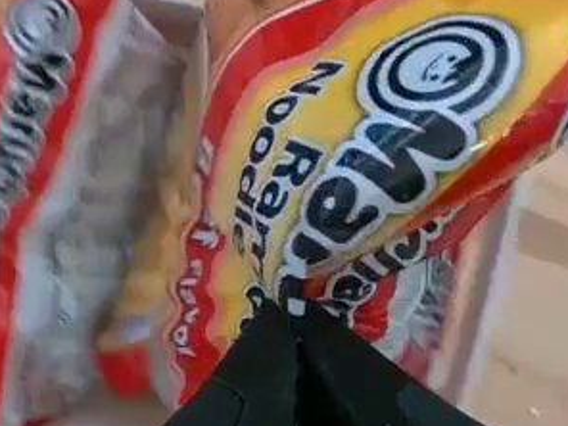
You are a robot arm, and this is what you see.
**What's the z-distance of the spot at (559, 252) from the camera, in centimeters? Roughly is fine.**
25 cm

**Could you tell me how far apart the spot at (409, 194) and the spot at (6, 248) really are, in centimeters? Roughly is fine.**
10 cm

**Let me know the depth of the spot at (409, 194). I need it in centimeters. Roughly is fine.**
9 cm

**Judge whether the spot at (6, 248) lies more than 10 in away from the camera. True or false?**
False

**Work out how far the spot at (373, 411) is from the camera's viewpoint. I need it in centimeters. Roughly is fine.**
7 cm

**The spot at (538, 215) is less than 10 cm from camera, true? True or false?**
False

